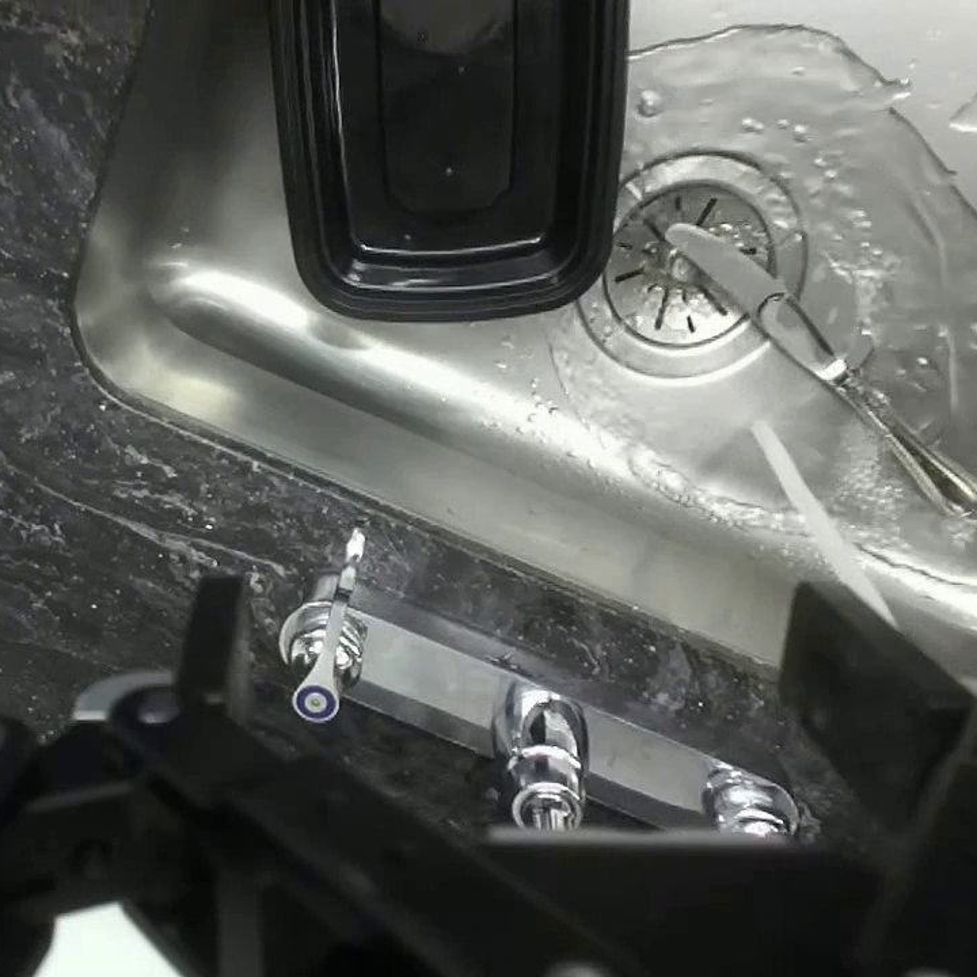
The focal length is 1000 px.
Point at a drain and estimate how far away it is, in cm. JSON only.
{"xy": [662, 320], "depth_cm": 53.4}
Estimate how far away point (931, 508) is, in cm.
54.7
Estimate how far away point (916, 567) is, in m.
0.557
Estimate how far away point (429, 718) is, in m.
0.451
